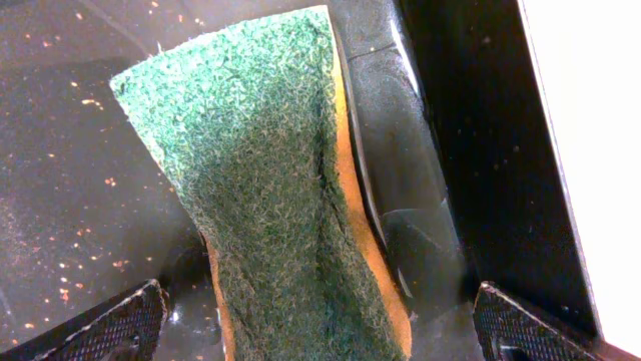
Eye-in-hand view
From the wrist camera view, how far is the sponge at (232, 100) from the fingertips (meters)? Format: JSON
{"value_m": 0.060}
